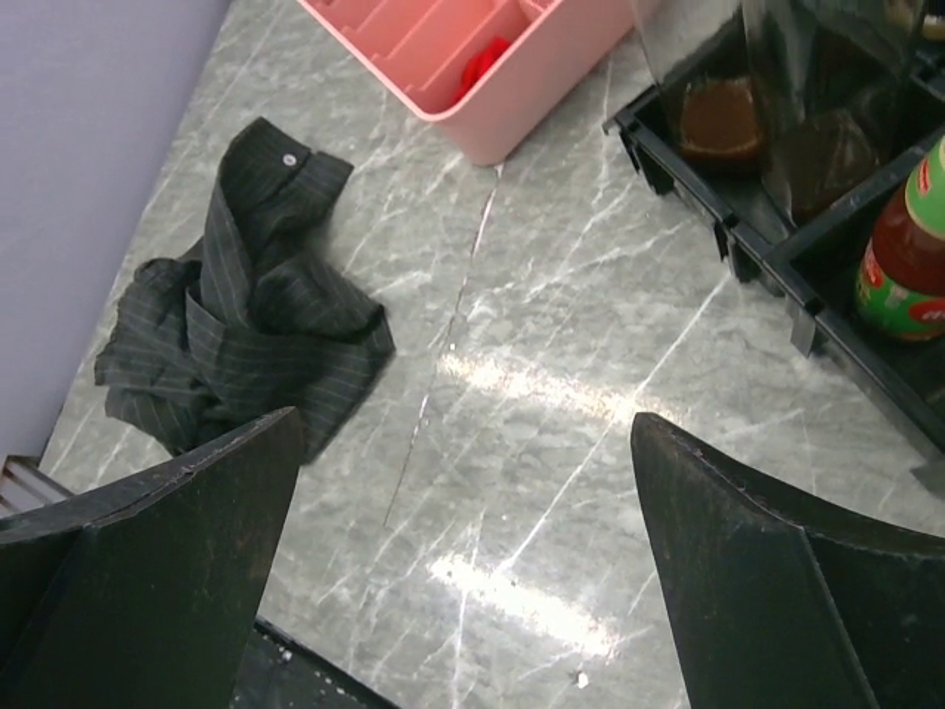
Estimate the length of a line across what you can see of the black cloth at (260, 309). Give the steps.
Real span ≈ 20.0 cm
Edges: (179, 258), (374, 381)
Apparent span = √((374 − 179)² + (381 − 258)²) = 231 px
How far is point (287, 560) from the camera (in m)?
0.478
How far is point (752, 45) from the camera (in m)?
0.259
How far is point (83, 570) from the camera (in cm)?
7.1
